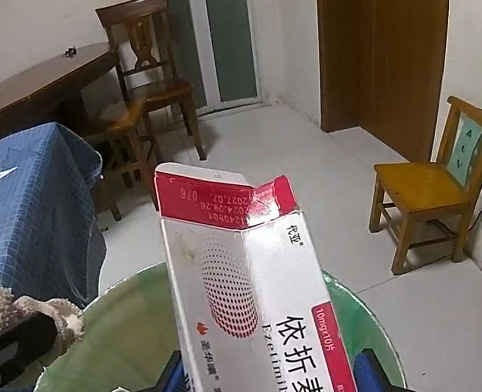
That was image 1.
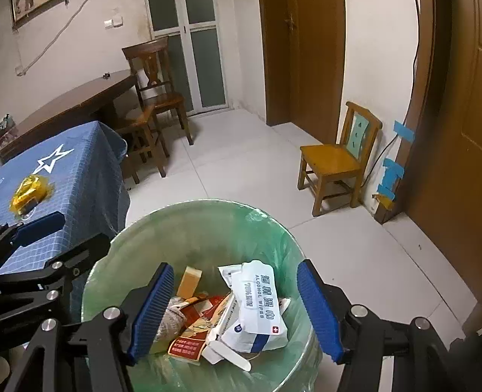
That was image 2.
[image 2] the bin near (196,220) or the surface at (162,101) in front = the bin near (196,220)
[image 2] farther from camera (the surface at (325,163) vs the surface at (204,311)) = the surface at (325,163)
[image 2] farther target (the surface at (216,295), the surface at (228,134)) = the surface at (228,134)
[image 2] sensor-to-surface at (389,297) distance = 73.7 cm
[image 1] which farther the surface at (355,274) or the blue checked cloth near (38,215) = the surface at (355,274)
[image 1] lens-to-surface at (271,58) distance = 228.5 cm
